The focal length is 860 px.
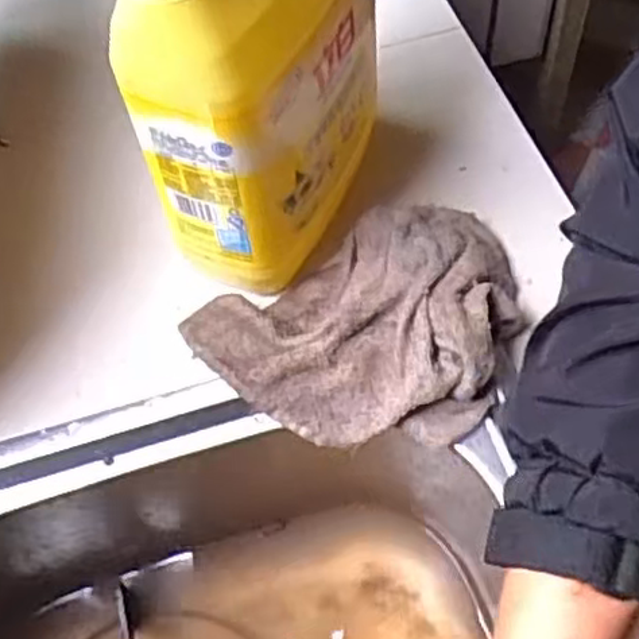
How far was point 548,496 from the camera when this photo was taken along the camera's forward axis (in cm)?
32.9

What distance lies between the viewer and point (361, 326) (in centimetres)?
49.4

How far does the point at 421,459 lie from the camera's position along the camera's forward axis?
0.538 metres

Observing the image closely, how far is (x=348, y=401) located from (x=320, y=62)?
0.628 feet

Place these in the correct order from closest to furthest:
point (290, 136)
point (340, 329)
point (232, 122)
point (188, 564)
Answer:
point (232, 122) < point (290, 136) < point (340, 329) < point (188, 564)

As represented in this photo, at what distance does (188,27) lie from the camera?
35.6 centimetres

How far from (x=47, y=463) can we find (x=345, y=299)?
0.635 ft

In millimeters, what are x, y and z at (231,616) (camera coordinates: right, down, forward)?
(-61, 203, 615)

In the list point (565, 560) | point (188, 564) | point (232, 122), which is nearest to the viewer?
point (565, 560)

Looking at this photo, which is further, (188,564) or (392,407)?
(188,564)

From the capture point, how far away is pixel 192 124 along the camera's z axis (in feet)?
1.324

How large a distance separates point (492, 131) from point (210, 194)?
9.76 inches

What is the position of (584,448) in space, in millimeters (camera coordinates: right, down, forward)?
(99, 47, 325)

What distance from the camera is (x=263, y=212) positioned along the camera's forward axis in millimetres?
463

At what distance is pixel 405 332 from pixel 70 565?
0.277m

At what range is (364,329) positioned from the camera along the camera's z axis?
19.56 inches

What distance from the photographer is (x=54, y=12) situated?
0.666 m

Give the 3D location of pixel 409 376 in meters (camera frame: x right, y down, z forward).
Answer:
(0.049, 0.031, 0.476)

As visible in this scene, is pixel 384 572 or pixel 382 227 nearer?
pixel 382 227

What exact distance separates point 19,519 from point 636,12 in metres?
1.801

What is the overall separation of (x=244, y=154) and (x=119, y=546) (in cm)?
29.9

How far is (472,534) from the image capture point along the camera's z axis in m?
0.545

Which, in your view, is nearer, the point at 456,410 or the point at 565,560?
the point at 565,560
